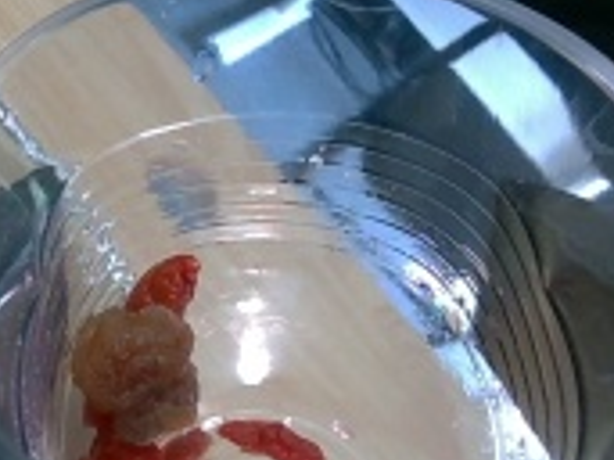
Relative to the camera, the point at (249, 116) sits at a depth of 14.2 centimeters.
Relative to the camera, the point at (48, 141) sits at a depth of 11.4 centimeters.
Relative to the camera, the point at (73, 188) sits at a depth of 12.2 centimeters.
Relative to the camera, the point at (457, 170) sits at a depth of 13.6 centimeters.
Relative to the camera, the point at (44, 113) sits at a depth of 11.2 centimeters.
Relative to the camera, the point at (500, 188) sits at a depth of 12.9 centimeters.
